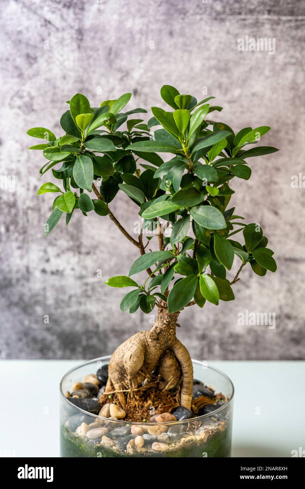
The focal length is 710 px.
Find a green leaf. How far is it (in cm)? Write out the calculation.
Location: (152, 146)
Endpoints: (125, 147), (178, 148)
Apparent span = sqrt((178 - 125)^2 + (148 - 147)^2) = 53 px
True span: about 5.2 cm
Distance = focal length * true span / apparent span = 710 * 5.2 / 53 = 69.7 cm
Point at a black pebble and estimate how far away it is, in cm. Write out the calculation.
Location: (86, 404)
Endpoints: (68, 399), (100, 408)
Apparent span = sqrt((100 - 68)^2 + (408 - 399)^2) = 33 px
True span: about 3.9 cm
Distance = focal length * true span / apparent span = 710 * 3.9 / 33 = 83.9 cm
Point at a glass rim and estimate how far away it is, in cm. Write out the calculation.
Location: (143, 422)
Endpoints: (61, 393), (231, 400)
Apparent span = sqrt((231 - 61)^2 + (400 - 393)^2) = 170 px
True span: about 19.1 cm
Distance = focal length * true span / apparent span = 710 * 19.1 / 170 = 79.8 cm
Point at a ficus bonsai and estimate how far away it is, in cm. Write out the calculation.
Location: (157, 205)
Endpoints: (130, 95), (189, 407)
Apparent span = sqrt((189 - 130)^2 + (407 - 95)^2) = 318 px
True span: about 33.6 cm
Distance = focal length * true span / apparent span = 710 * 33.6 / 318 = 75.0 cm
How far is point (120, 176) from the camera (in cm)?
82.8
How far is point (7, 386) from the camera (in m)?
1.142
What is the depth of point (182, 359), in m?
0.867
